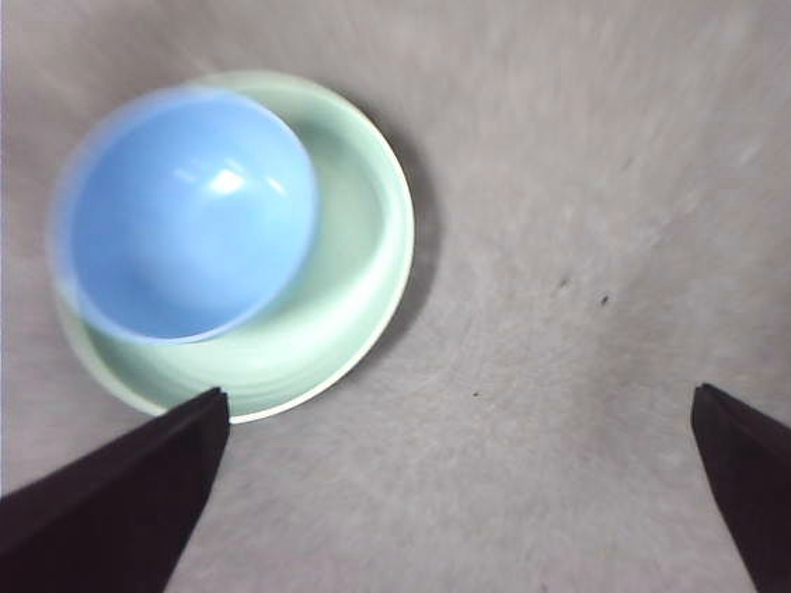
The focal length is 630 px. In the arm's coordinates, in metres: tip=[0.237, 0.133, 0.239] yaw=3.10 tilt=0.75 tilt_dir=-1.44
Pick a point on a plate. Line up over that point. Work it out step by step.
Plate: pixel (303, 344)
Going straight down, the gripper lands at: (524, 464)
Offset right in the picture ≈ -0.119 m
Offset up in the picture ≈ 0.061 m
Picture right, in the arm's axes = (cos(yaw), sin(yaw)) = (cos(3.10), sin(3.10)) = (-0.999, 0.042)
Picture up, in the arm's axes = (-sin(yaw), cos(yaw)) = (-0.042, -0.999)
Move = offset right × picture right + offset up × picture up = -0.119 × (-0.999, 0.042) + 0.061 × (-0.042, -0.999) = (0.116, -0.066) m
Goal = tip + move = (0.237, 0.133) + (0.116, -0.066) = (0.353, 0.067) m
Distance to move = √(0.116² + (-0.066)²) = 0.133 m
Lined up before moving (within 0.02 m)? 0.133 ≥ 0.02, so no
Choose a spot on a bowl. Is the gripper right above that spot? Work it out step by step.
Bowl: pixel (185, 217)
Going straight down, the gripper lands at: (524, 464)
Offset right in the picture ≈ -0.189 m
Offset up in the picture ≈ 0.131 m
Picture right, in the arm's axes = (cos(yaw), sin(yaw)) = (cos(3.10), sin(3.10)) = (-0.999, 0.042)
Picture up, in the arm's axes = (-sin(yaw), cos(yaw)) = (-0.042, -0.999)
Move = offset right × picture right + offset up × picture up = -0.189 × (-0.999, 0.042) + 0.131 × (-0.042, -0.999) = (0.183, -0.139) m
Goal = tip + move = (0.237, 0.133) + (0.183, -0.139) = (0.420, -0.006) m
Distance to move = √(0.183² + (-0.139)²) = 0.230 m
Lined up (within 0.02 m)? 0.230 ≥ 0.02, so no
